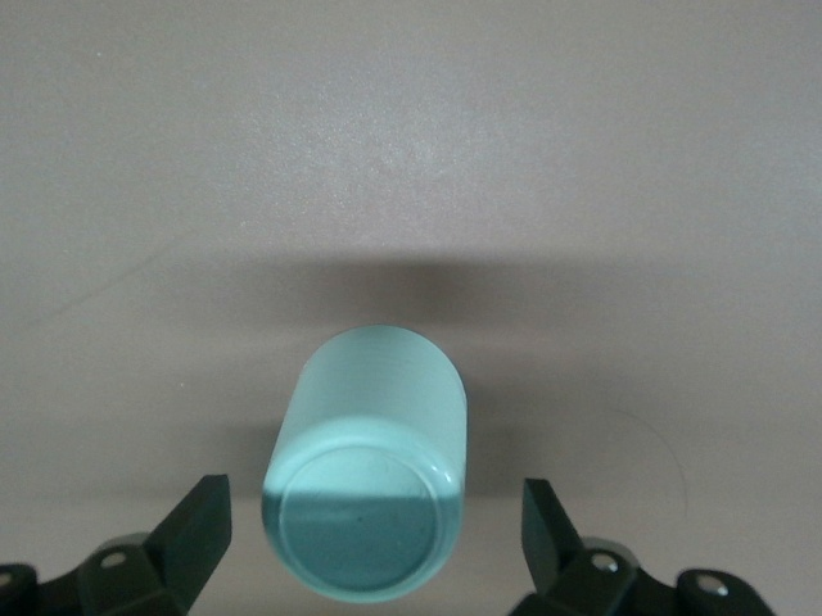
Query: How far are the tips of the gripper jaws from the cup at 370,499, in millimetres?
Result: 28 millimetres, roughly.
